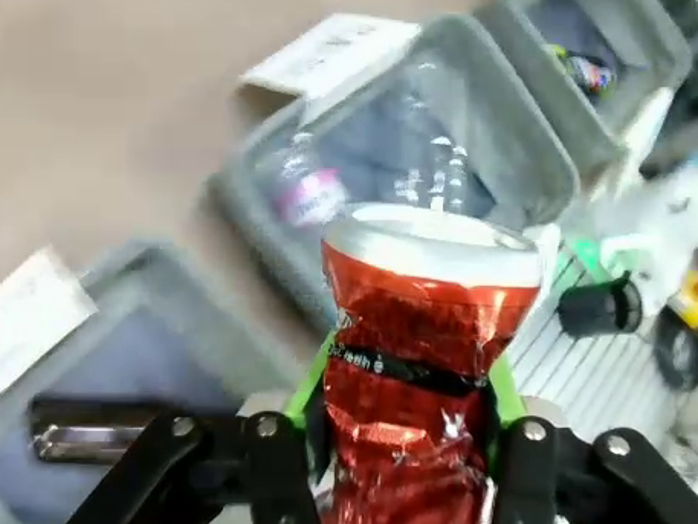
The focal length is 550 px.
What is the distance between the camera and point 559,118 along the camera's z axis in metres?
0.56

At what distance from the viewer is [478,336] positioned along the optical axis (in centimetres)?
11.4

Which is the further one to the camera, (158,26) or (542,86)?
(542,86)

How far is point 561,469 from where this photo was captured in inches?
4.11

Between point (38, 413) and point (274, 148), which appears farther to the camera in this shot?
point (274, 148)

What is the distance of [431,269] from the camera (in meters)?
0.11

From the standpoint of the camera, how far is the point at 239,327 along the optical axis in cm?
36.3

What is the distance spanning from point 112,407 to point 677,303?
0.86 m

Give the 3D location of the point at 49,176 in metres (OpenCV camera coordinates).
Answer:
(-0.249, -0.068, 0.410)

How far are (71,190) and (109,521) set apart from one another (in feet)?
1.29

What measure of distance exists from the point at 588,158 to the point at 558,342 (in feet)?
1.02

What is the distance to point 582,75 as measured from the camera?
1.972 ft

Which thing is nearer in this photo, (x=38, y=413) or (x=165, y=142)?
(x=38, y=413)

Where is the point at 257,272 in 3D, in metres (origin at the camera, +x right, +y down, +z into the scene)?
(-0.078, 0.009, 0.469)

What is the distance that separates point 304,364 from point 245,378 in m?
0.06

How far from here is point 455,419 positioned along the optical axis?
0.12m

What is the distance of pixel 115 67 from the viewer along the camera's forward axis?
1.458 feet

